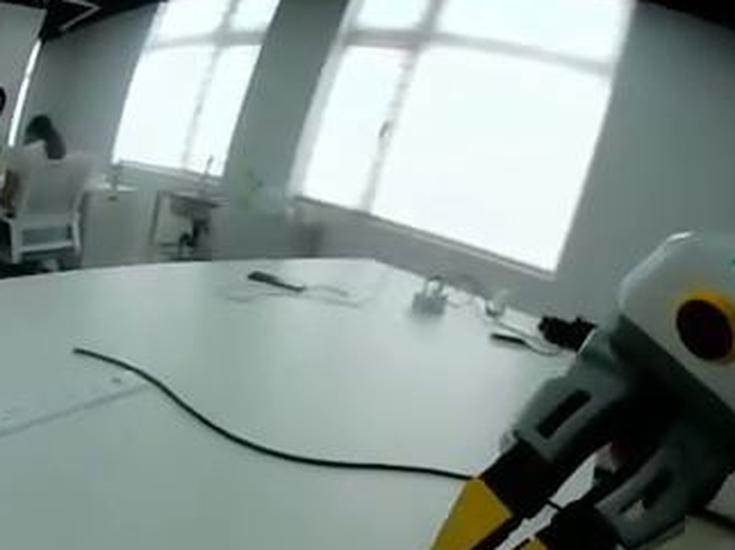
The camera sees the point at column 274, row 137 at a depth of 324.1 cm.
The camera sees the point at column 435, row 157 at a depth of 270.7 cm.
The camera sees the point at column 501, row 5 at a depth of 250.4 cm.
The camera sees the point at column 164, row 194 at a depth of 329.4 cm.
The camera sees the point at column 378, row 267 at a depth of 220.6 cm.
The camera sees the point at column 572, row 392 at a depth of 17.5 cm.
